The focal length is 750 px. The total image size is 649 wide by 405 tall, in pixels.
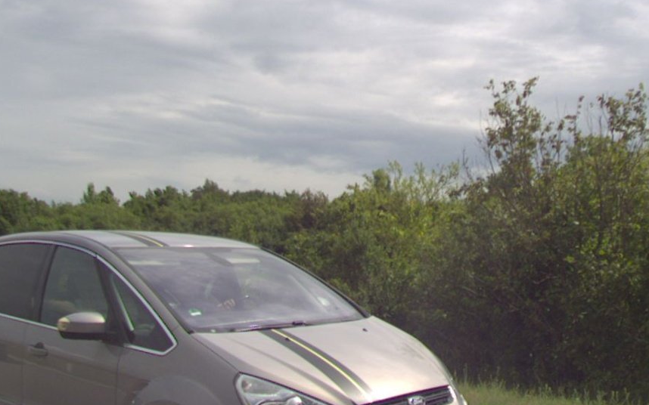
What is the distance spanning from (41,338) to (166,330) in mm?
776

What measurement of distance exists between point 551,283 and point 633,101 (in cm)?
308

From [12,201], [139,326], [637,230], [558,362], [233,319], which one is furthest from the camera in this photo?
[12,201]

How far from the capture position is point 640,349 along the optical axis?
34.9 feet

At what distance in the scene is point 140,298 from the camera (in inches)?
253

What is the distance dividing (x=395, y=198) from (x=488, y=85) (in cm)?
664

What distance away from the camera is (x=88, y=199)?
76.7 m

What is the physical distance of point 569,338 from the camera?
11.2 meters

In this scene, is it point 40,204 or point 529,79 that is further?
point 40,204

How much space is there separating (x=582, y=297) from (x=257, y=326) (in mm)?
7245

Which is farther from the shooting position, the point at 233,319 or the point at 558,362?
the point at 558,362

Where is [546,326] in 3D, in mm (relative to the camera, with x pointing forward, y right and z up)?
(11532, 3465, -1877)

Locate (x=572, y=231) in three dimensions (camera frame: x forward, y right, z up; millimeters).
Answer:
(12031, 4034, -455)

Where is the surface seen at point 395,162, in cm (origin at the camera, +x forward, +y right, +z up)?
(1867, 180, 94)

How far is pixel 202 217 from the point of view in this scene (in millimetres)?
71544

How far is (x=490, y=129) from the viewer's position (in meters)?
13.7

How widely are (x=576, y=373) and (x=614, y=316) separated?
1.74m

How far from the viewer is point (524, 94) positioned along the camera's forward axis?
1280 centimetres

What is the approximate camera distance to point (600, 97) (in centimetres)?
1167

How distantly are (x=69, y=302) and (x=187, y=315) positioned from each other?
73 cm

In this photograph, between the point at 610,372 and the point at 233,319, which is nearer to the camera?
the point at 233,319

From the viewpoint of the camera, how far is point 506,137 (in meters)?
12.8

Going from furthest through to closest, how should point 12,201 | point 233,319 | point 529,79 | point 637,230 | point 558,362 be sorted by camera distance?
point 12,201
point 529,79
point 558,362
point 637,230
point 233,319
